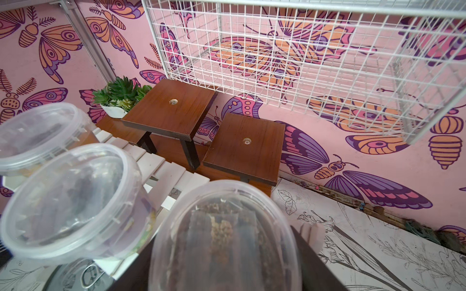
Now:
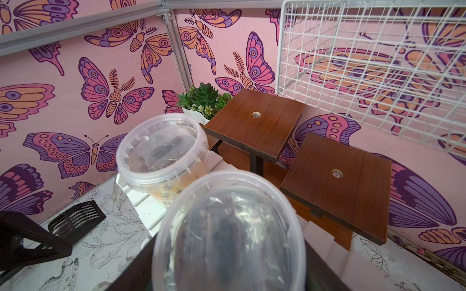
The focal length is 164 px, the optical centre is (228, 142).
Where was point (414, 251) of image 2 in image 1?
[313, 188]
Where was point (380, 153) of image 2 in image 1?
[280, 120]
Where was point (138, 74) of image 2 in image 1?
[40, 73]
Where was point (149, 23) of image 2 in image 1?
[41, 12]
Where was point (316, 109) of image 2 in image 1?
[230, 91]
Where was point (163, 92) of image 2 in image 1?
[81, 91]
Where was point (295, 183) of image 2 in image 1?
[215, 155]
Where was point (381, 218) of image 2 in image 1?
[275, 166]
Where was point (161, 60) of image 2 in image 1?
[69, 55]
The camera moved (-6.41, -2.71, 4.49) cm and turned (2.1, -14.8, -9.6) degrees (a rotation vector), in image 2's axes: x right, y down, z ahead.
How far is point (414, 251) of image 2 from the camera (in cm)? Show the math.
Match in image 1: (313, 188)
Lens distortion: small, but non-square pixels can throw off triangulation
Estimated depth ≈ 34.3 cm
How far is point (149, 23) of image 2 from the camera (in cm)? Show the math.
Match in image 1: (41, 12)
Lens distortion: small, but non-square pixels can throw off triangulation
Estimated depth ≈ 52.6 cm
